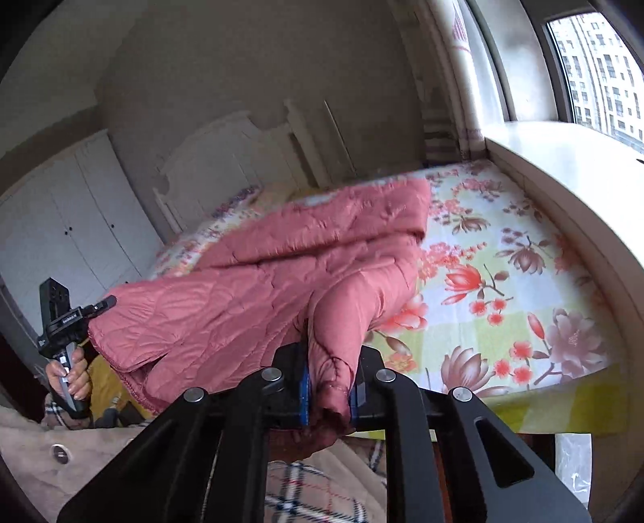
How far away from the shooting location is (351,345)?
0.09 m

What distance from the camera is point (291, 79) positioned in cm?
110.6

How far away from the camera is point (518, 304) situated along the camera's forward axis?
203 millimetres

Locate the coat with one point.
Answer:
(262, 290)

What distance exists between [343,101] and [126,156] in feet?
6.97

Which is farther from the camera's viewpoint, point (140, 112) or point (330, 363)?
point (140, 112)

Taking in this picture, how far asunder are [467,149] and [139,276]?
8.837 ft

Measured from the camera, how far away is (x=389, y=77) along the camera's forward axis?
977 mm

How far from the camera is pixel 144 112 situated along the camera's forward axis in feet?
4.59

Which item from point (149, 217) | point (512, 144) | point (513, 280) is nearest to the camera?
point (513, 280)

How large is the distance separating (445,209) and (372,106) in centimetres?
99.0

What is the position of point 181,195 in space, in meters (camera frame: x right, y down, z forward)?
(-1.153, -0.544, 1.772)

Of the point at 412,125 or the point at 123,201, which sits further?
the point at 123,201

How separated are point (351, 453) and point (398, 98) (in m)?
1.39

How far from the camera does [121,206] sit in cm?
183.8

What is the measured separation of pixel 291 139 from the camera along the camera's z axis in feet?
4.27

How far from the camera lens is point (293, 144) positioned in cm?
131.9

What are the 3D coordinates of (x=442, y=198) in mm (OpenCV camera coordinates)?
(240, -128, 449)

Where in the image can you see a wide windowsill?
[565,172]
